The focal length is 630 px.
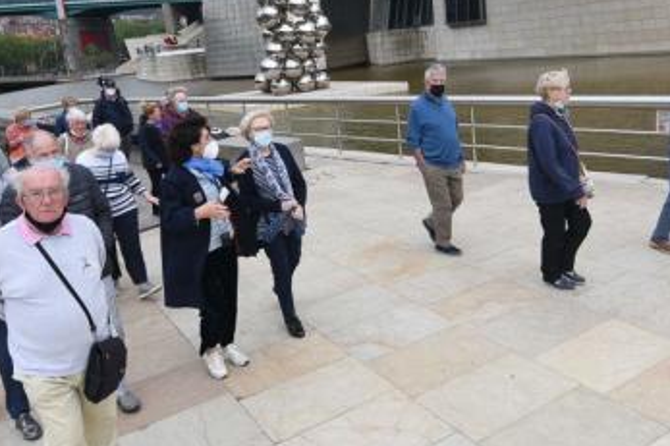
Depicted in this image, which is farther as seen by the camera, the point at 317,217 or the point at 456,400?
the point at 317,217

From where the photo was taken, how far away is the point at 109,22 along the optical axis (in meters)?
73.5

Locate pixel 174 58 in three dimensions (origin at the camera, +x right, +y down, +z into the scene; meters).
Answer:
(-9.12, -9.42, 35.03)

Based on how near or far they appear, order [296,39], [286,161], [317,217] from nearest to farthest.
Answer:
1. [286,161]
2. [317,217]
3. [296,39]

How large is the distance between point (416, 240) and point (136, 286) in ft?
9.10

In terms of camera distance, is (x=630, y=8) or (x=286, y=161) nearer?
(x=286, y=161)

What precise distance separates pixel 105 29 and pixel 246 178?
76985mm

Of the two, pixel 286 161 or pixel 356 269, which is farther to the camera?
pixel 356 269

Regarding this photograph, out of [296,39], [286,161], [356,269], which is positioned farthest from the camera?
[296,39]

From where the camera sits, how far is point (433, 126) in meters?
5.64

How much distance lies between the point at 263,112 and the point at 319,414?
1971 millimetres

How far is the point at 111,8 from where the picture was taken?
66.2m

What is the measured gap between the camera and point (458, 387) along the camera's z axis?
3.77 meters

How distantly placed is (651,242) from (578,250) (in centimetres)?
70

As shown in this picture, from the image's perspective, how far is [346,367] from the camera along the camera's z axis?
13.7 feet

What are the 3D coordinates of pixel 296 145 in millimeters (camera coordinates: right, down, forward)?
(-542, -1115, 8789)

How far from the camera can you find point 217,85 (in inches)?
1173

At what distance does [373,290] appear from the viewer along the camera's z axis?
17.5 ft

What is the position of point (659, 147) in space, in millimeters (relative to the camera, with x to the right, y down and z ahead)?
(4907, -1156, 9277)

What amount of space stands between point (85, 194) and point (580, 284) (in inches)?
147

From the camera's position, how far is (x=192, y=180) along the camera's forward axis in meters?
3.74

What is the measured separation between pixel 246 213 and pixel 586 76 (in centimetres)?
1759

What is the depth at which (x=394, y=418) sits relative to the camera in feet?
11.7
